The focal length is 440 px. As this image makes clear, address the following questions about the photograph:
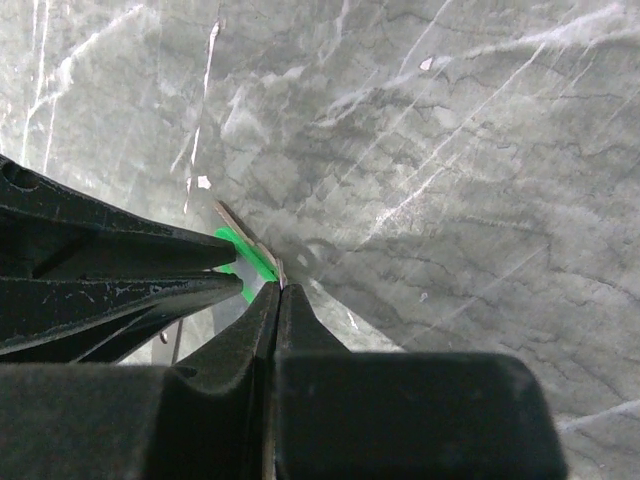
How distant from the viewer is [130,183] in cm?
21.8

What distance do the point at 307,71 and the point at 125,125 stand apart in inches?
4.51

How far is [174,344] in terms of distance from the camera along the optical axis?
227 mm

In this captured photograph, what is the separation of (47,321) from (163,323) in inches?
2.26

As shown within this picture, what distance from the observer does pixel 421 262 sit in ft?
0.435

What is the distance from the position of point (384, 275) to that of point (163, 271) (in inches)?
3.18

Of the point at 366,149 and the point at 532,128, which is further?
the point at 366,149

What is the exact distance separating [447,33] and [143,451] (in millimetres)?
115

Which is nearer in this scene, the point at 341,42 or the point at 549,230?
the point at 549,230

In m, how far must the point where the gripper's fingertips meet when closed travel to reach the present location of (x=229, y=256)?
0.033

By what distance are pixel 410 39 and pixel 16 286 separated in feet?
0.384

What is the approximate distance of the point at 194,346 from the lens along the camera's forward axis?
22.1 centimetres

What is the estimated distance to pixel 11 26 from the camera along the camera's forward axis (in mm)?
256

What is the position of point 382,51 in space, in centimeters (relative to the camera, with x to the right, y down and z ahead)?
(1.8, -5.3, 12.3)

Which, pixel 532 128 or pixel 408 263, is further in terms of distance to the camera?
pixel 408 263

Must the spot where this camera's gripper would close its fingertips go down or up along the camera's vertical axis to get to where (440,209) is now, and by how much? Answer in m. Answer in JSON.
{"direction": "up", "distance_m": 0.027}

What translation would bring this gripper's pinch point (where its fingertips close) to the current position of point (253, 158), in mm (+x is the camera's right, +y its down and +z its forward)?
(-13, -49, 13)

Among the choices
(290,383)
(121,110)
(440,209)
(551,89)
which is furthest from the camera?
(121,110)

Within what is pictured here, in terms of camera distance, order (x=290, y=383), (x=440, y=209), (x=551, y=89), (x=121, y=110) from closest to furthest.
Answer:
(x=290, y=383)
(x=551, y=89)
(x=440, y=209)
(x=121, y=110)

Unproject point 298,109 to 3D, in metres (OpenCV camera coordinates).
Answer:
(-0.007, -0.044, 0.145)

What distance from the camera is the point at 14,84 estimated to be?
274 millimetres

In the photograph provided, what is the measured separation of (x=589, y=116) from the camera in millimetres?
99

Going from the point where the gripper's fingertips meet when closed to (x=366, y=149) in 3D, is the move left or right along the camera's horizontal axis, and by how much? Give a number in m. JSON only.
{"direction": "right", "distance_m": 0.026}

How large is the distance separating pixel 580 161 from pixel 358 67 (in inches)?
2.54

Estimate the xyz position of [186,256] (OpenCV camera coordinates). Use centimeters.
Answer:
(-4.9, 0.6, 15.7)

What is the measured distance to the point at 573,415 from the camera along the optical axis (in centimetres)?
11.7

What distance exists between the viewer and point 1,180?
107mm
